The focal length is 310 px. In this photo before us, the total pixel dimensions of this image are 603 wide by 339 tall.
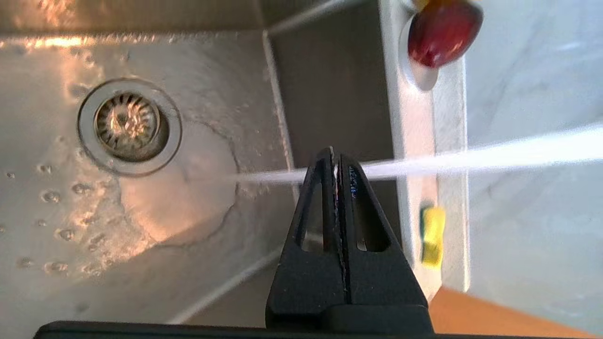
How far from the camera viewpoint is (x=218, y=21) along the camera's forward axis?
1.339ft

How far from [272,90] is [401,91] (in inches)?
8.64

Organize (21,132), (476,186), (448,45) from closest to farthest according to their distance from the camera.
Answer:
(21,132)
(448,45)
(476,186)

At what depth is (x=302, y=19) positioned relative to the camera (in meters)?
0.468

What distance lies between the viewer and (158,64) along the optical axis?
1.260ft

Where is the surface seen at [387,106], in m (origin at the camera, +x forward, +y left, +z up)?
(0.435, -0.121, 0.094)

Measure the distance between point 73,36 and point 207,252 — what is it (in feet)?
1.017

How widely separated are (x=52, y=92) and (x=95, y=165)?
8.5 cm

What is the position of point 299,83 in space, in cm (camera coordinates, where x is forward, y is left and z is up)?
(52.0, 0.5, 15.3)

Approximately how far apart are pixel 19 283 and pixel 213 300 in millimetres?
230

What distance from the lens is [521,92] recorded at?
1.383ft

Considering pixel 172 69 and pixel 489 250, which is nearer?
pixel 172 69

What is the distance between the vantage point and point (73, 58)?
32.1 centimetres

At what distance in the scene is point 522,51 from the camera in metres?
0.407

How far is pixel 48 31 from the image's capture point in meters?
0.298

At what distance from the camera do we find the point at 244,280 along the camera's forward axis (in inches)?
19.44

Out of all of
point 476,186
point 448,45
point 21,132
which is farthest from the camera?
point 476,186

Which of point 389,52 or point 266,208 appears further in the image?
point 266,208

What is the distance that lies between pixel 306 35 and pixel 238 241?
1.135 feet

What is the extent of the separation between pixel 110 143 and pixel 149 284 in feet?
0.606

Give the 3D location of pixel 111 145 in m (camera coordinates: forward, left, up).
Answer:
(0.355, 0.224, 0.032)

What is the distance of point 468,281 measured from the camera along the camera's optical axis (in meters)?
0.560

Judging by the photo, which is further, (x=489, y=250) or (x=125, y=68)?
(x=489, y=250)
